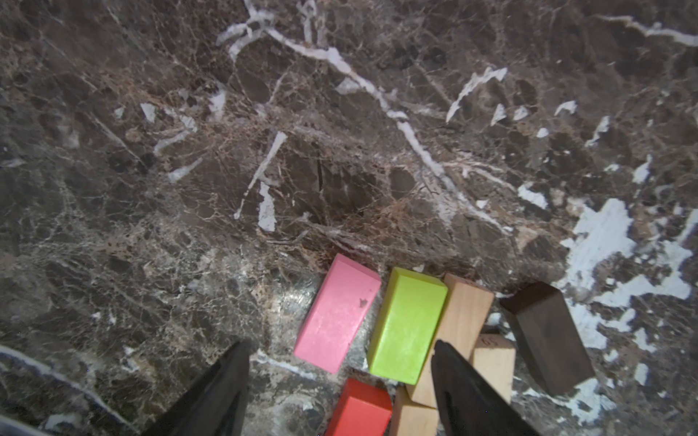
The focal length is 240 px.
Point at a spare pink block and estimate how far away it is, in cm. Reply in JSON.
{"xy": [336, 313], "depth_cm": 14.0}
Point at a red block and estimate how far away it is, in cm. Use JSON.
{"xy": [359, 411], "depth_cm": 14.8}
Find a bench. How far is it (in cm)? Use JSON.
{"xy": [150, 150], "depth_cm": 14.2}
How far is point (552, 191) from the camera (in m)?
0.147
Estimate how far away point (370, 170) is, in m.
0.145
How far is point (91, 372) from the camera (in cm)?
15.9
